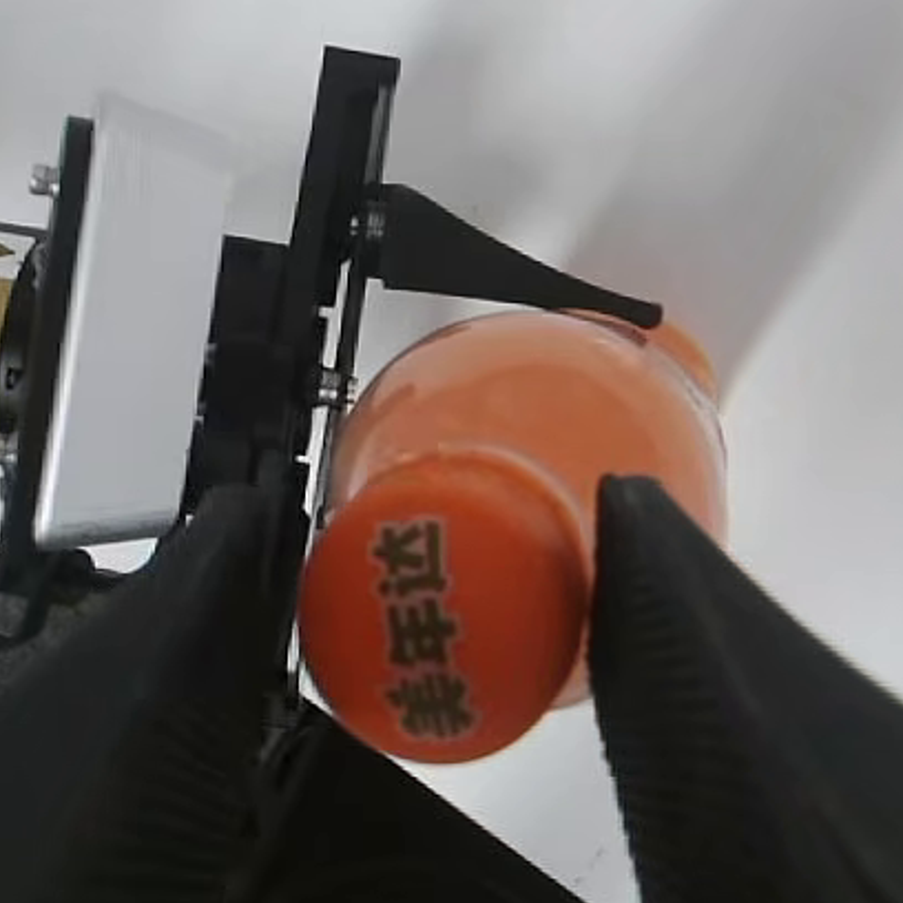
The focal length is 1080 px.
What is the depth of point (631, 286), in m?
0.336
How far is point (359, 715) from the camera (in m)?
0.109
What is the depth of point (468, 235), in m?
0.251
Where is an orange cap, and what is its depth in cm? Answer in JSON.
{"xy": [445, 589], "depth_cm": 10.7}
